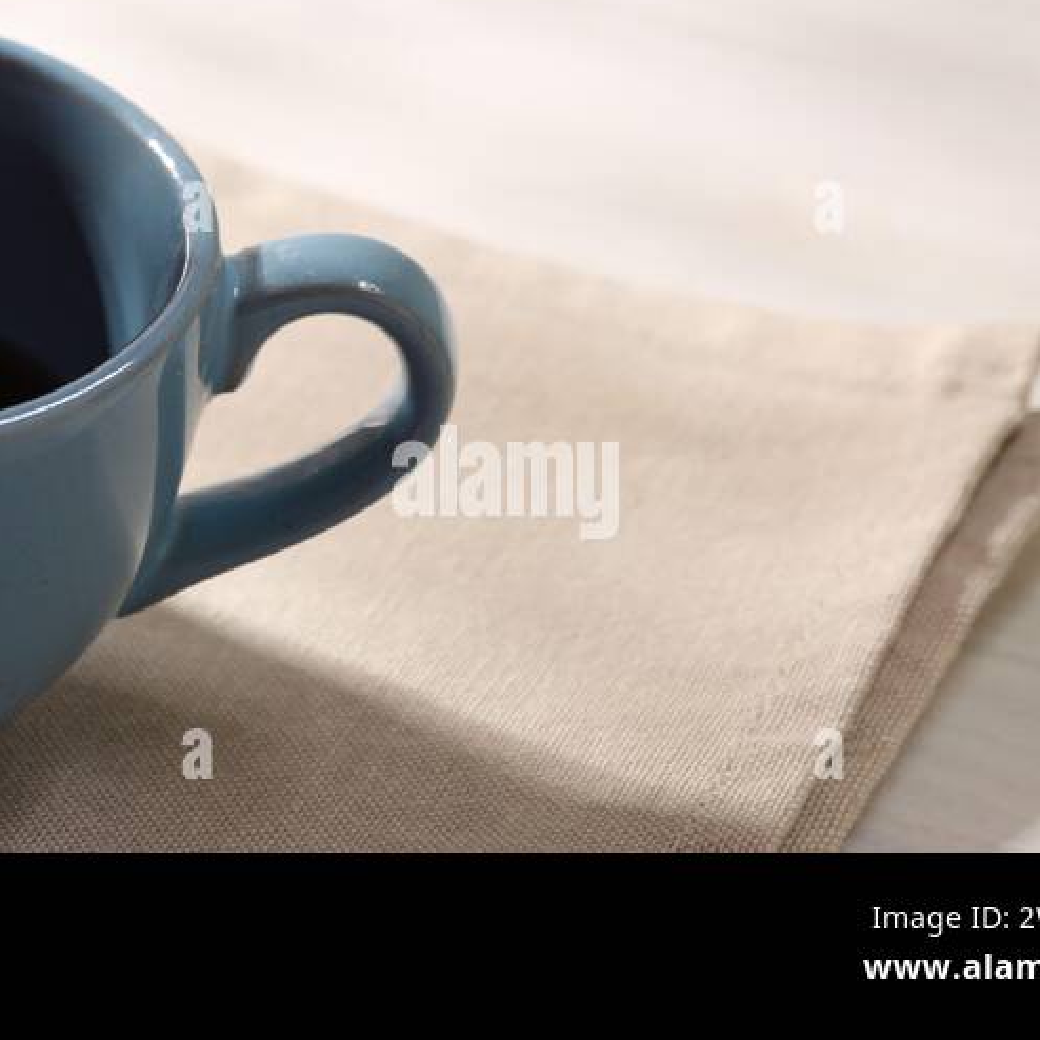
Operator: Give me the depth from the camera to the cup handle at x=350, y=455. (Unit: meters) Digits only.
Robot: 0.466
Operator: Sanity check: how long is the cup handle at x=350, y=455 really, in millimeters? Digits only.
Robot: 48
